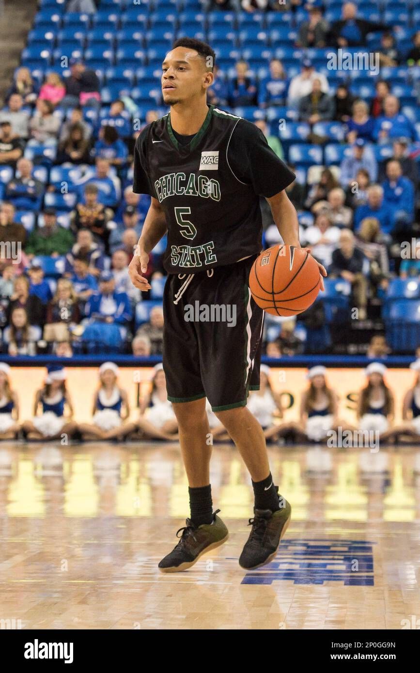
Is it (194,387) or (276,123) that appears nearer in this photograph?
(194,387)

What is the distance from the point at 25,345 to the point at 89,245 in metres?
1.62

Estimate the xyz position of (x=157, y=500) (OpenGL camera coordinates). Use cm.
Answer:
(-35, -108, -649)

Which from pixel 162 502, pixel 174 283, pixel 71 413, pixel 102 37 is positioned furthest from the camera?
pixel 102 37

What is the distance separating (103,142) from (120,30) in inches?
149

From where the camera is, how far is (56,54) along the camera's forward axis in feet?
51.4

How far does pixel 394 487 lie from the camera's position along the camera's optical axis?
23.4ft

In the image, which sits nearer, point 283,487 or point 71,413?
point 283,487

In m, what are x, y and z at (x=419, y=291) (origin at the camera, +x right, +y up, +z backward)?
(2.31, 0.49, -10.83)

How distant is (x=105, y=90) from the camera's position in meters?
15.0

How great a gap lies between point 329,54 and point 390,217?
3.68 meters

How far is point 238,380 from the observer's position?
420 cm

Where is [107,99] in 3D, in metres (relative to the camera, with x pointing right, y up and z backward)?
(-1.55, 3.59, -14.87)

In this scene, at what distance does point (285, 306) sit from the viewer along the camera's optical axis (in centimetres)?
420

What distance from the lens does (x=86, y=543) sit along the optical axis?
501cm

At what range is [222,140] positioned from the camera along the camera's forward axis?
4.24 m

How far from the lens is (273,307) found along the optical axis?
4.18 meters

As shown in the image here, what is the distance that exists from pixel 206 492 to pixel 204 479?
2.5 inches

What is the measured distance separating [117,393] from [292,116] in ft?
18.1

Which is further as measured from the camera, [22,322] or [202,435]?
[22,322]

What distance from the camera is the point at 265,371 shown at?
10211 mm

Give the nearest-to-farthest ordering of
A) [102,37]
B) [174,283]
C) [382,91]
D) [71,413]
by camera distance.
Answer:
[174,283] < [71,413] < [382,91] < [102,37]

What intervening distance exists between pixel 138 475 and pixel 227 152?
4.06 metres
